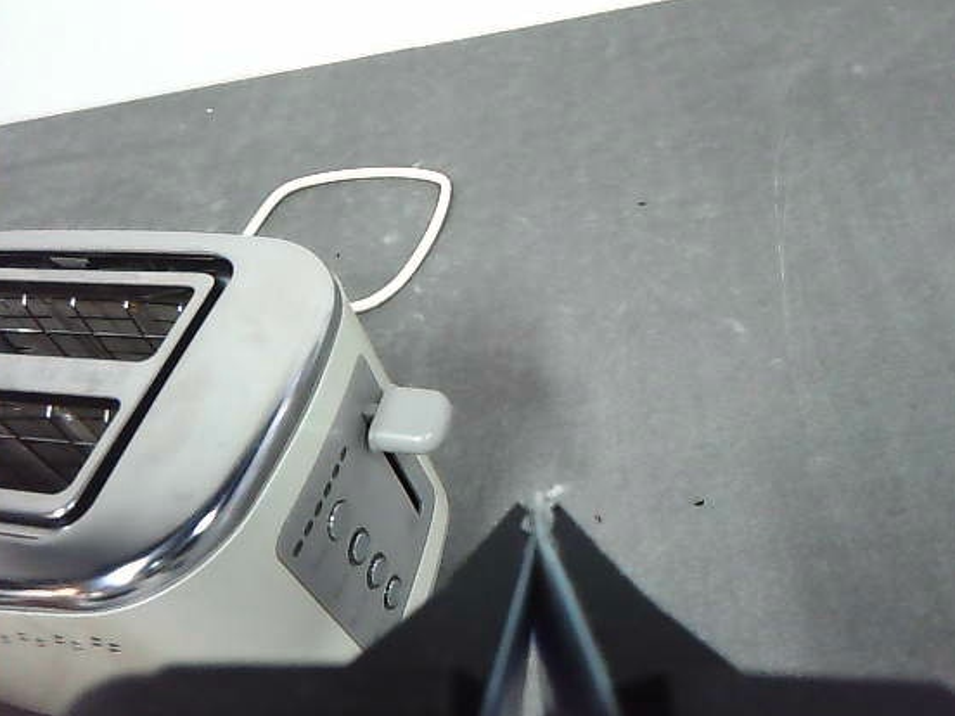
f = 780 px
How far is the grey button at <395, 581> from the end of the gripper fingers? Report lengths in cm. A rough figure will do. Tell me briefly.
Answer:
Something like 21 cm.
